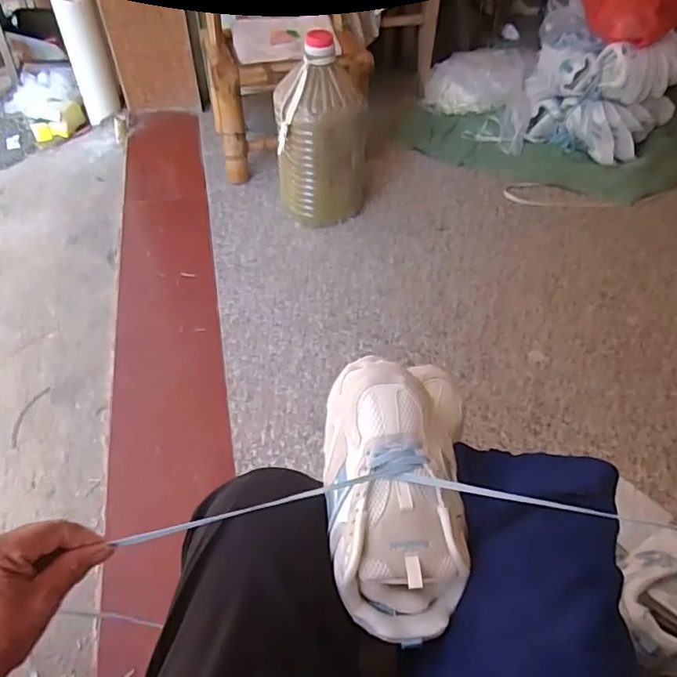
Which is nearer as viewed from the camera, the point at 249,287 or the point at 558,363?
the point at 558,363

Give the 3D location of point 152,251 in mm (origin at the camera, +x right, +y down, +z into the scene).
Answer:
(-421, -197, 1243)

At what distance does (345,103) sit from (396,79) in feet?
2.568

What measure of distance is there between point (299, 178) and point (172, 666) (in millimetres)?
1043

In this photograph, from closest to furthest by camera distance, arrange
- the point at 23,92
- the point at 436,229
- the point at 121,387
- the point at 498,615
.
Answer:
the point at 498,615 < the point at 121,387 < the point at 436,229 < the point at 23,92

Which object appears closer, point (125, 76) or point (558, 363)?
point (558, 363)

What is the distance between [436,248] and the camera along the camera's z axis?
1.291 metres

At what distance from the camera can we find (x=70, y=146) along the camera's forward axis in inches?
61.31

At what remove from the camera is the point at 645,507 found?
3.002ft

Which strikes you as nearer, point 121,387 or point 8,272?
point 121,387

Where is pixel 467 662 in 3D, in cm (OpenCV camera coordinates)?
(9.4, 23.6, 40.1)

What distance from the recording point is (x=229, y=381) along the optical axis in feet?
3.452

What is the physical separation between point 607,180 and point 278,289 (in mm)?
933

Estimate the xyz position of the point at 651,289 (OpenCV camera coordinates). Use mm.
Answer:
(698, -109, 1225)

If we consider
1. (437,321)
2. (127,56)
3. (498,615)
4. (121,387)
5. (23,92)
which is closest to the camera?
(498,615)

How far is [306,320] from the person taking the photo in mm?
1158

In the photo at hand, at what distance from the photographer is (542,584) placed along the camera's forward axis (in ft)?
1.356

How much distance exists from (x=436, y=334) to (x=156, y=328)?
57.2cm

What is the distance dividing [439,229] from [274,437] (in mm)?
666

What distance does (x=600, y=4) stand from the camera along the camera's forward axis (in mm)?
1313

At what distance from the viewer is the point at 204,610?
41.6cm

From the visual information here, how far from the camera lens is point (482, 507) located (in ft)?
1.517

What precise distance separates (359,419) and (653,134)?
1.502m
